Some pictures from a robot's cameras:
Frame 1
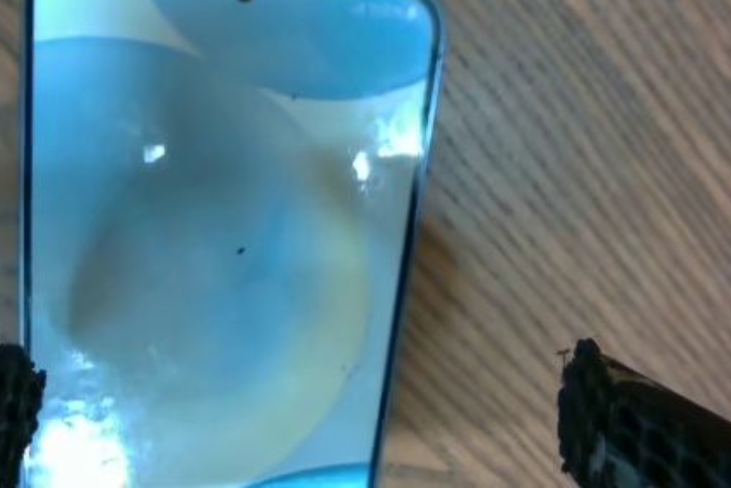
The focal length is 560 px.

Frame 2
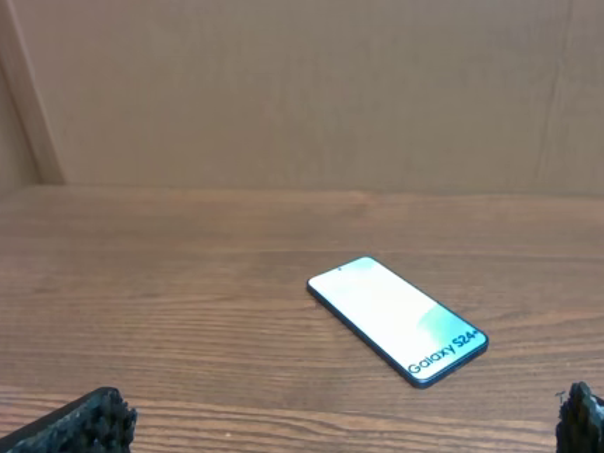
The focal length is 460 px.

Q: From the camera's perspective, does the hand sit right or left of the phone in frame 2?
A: Left.
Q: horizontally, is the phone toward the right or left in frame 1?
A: Left.
